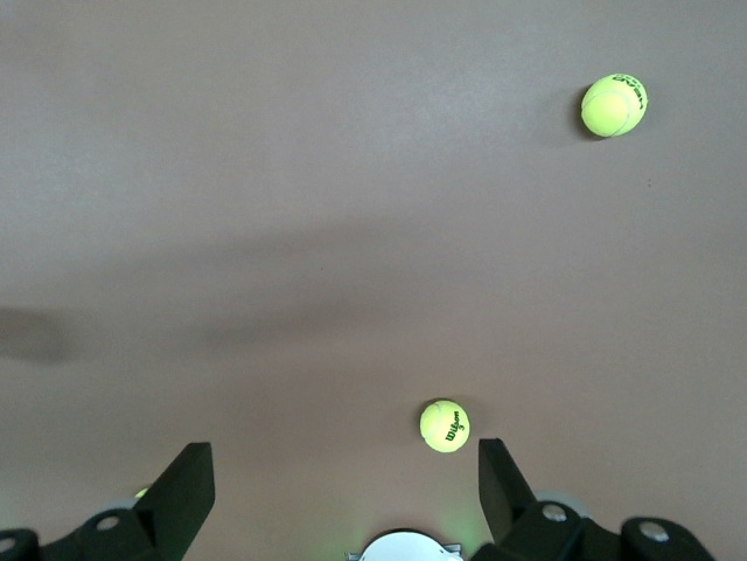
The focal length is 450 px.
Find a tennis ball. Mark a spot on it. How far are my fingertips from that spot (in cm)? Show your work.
Where the fingertips would meet: at (346, 447), depth ≈ 16.4 cm
Tennis ball: at (613, 105), depth ≈ 48.9 cm
Forward = object depth - fingertip depth = 48.9 - 16.4 = 32.5 cm
Right of the fingertips ≈ 27.0 cm
Down from the fingertips ≈ -25.3 cm
Total distance = sqrt(forward^2 + right^2 + down^2) = sqrt(32.5^2 + 27.0^2 + (-25.3)^2) = 49.2 cm
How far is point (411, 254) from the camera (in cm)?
59.6
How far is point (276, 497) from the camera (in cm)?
70.3
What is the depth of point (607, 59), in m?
0.525
